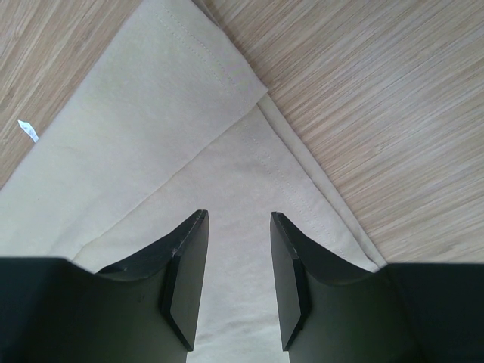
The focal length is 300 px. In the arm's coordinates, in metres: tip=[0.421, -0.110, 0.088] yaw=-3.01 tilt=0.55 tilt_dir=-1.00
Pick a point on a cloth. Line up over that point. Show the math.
Cloth: pixel (163, 136)
Where the gripper would land: (264, 170)
Gap right in the picture ≈ -0.076 m
Gap up in the picture ≈ 0.021 m
Picture right, in the arm's axes = (cos(yaw), sin(yaw)) = (cos(-3.01), sin(-3.01)) = (-0.991, -0.131)
Picture up, in the arm's axes = (-sin(yaw), cos(yaw)) = (0.131, -0.991)
Move = gap right * picture right + gap up * picture up = -0.076 * (-0.991, -0.131) + 0.021 * (0.131, -0.991) = (0.078, -0.011) m
Target = tip + move = (0.421, -0.110) + (0.078, -0.011) = (0.499, -0.121) m
Length of the move = sqrt(0.078^2 + (-0.011)^2) = 0.079 m
Lined up to begin with (within 0.02 m)? 0.079 >= 0.02, so no
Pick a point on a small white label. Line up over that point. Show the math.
Small white label: pixel (26, 126)
Where the gripper would land: (264, 170)
Gap right in the picture ≈ -0.205 m
Gap up in the picture ≈ 0.021 m
Picture right, in the arm's axes = (cos(yaw), sin(yaw)) = (cos(-3.01), sin(-3.01)) = (-0.991, -0.131)
Picture up, in the arm's axes = (-sin(yaw), cos(yaw)) = (0.131, -0.991)
Move = gap right * picture right + gap up * picture up = -0.205 * (-0.991, -0.131) + 0.021 * (0.131, -0.991) = (0.206, 0.006) m
Target = tip + move = (0.421, -0.110) + (0.206, 0.006) = (0.627, -0.104) m
Length of the move = sqrt(0.206^2 + 0.006^2) = 0.206 m
Lined up to begin with (within 0.02 m)? 0.206 >= 0.02, so no
